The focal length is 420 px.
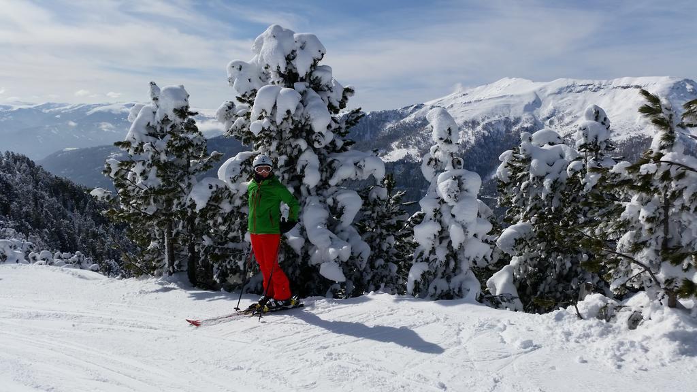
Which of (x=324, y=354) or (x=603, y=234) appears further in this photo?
(x=603, y=234)

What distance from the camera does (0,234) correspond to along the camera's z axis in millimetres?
59438

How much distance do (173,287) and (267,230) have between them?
4479mm

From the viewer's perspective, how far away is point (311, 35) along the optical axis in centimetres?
1134

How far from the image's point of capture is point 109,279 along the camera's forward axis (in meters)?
11.5

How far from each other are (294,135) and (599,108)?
1066cm

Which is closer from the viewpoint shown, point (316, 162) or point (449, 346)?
point (449, 346)

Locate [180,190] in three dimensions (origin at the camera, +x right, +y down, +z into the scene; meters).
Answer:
(-5.39, -0.16, 13.43)

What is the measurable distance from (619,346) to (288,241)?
7618mm

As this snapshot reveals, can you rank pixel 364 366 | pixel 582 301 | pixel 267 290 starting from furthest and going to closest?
1. pixel 267 290
2. pixel 582 301
3. pixel 364 366

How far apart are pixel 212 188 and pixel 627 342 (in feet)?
32.2

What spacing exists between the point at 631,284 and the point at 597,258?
3.15 feet

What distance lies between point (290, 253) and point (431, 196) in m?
4.05

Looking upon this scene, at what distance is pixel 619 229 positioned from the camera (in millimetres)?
6984

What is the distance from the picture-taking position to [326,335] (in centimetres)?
615

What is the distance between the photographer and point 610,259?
639 cm

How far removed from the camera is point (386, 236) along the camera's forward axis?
49.2ft

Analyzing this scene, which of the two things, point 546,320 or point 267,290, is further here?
point 267,290

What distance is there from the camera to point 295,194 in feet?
38.0

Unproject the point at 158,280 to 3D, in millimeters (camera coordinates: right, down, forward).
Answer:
(-5117, 2279, 11297)

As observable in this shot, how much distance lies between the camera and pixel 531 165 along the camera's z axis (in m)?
14.6

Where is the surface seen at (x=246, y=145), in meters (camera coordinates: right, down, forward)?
(-2.98, -1.46, 12.29)

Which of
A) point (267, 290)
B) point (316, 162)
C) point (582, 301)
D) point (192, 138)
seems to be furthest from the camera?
point (192, 138)
